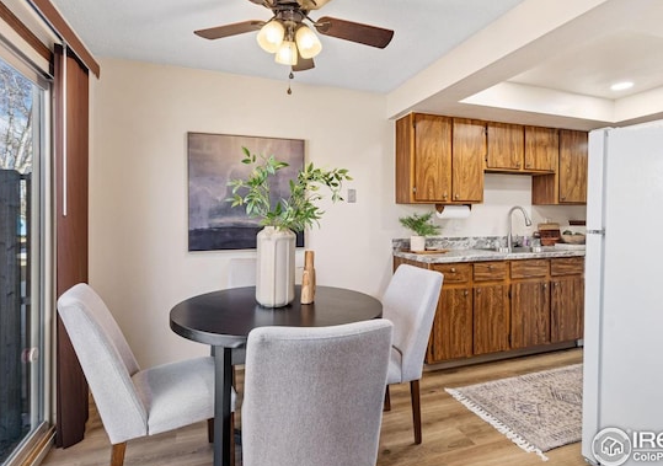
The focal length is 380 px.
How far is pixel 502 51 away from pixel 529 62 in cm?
23

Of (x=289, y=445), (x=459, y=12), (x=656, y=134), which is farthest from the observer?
(x=459, y=12)

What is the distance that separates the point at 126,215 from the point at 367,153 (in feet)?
6.43

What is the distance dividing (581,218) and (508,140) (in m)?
1.46

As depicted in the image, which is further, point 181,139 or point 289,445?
point 181,139

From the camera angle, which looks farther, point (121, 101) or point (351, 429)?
point (121, 101)

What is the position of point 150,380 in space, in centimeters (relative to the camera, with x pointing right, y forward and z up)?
(-81, 176, -67)

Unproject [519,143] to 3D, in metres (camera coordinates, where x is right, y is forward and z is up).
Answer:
(1.81, 3.51, 0.86)

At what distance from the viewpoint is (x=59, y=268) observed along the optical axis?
2055 millimetres

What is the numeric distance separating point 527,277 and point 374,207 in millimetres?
1452

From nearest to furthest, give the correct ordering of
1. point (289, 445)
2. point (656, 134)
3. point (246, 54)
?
1. point (289, 445)
2. point (656, 134)
3. point (246, 54)

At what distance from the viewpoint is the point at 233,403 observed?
156 cm

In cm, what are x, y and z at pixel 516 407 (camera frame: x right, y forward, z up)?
(120, 239, -113)

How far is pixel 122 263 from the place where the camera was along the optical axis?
2.76 m

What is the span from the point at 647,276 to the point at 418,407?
4.09 feet

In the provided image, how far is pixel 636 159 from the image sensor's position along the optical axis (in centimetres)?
150

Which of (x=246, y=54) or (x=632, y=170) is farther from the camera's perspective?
(x=246, y=54)

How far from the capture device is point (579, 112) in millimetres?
3344

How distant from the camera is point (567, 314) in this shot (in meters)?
3.34

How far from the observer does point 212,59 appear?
8.77 ft

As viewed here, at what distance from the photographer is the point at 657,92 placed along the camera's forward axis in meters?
3.15

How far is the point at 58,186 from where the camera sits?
2.11 metres

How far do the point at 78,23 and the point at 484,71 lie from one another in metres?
2.38
